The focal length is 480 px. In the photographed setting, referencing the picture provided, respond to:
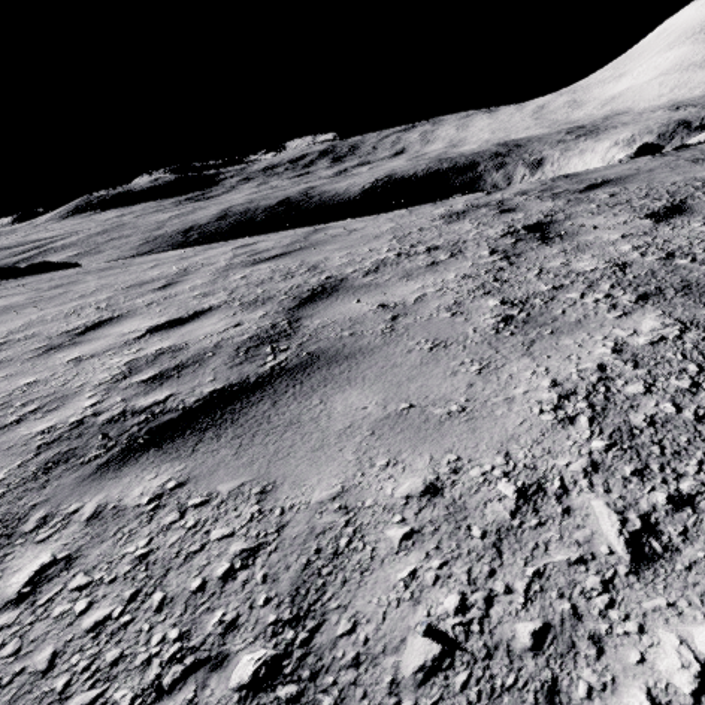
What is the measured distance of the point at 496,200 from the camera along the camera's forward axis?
6610 mm

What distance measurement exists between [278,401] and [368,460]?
70 cm

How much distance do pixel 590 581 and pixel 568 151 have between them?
304 ft

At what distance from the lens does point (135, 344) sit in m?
3.57

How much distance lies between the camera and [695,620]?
2.81 feet

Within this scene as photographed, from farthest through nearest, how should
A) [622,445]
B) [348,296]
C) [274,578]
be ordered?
[348,296], [622,445], [274,578]

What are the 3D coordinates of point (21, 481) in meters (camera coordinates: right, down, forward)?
(-1.32, 0.52, 1.97)

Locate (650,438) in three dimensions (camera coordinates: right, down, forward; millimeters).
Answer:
(877, 253, 1356)

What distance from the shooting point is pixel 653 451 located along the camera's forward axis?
1.30 meters

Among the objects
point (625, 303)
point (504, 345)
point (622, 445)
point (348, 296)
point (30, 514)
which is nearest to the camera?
point (622, 445)

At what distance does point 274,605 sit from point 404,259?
3590mm

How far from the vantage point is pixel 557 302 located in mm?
2516

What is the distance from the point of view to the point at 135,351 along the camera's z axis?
3335 millimetres

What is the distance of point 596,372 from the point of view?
176 cm

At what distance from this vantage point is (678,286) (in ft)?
7.76

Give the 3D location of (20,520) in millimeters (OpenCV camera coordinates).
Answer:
(-1152, 587, 1702)

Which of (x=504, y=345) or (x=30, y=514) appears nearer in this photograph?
(x=30, y=514)

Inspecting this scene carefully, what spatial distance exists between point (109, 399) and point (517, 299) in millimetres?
2306

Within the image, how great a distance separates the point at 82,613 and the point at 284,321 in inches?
88.0

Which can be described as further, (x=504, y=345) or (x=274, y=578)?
(x=504, y=345)

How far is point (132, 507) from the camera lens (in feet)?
5.33

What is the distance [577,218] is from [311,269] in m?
2.56
